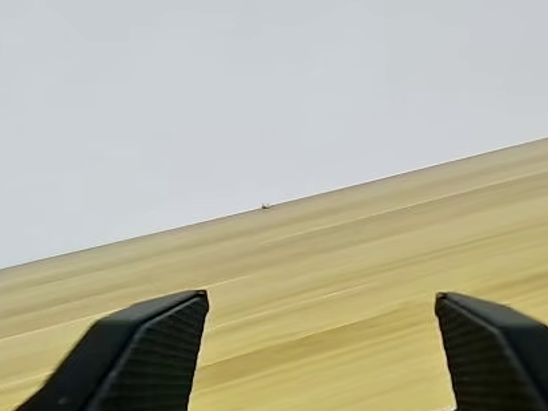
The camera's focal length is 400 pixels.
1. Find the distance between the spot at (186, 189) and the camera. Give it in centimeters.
76.3
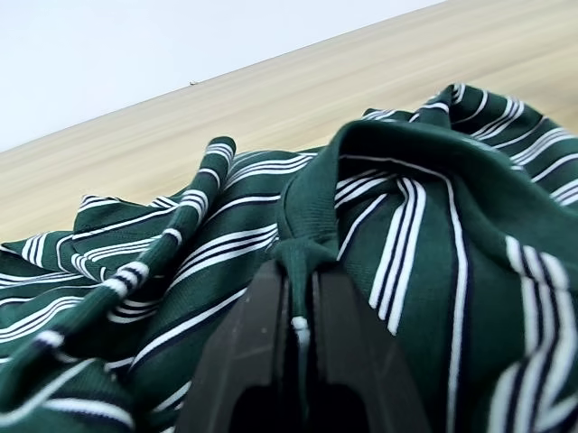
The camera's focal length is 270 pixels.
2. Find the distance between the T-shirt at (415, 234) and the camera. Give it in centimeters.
9.1
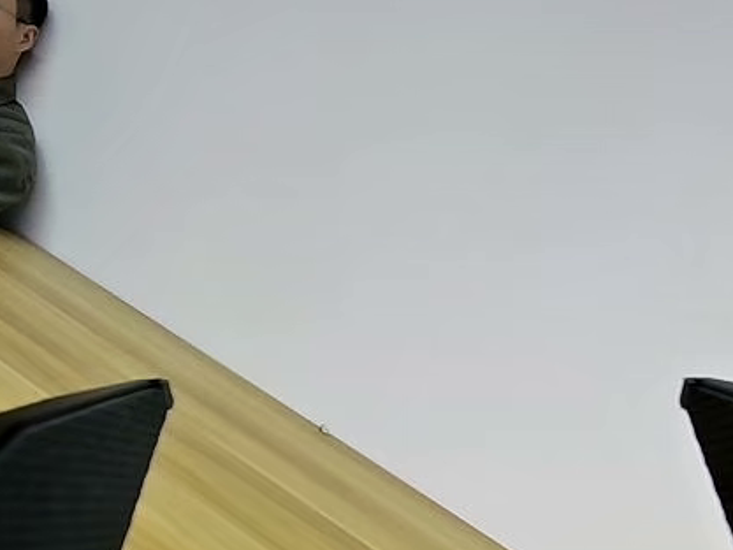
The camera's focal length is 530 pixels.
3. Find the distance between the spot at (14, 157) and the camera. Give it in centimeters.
98.3
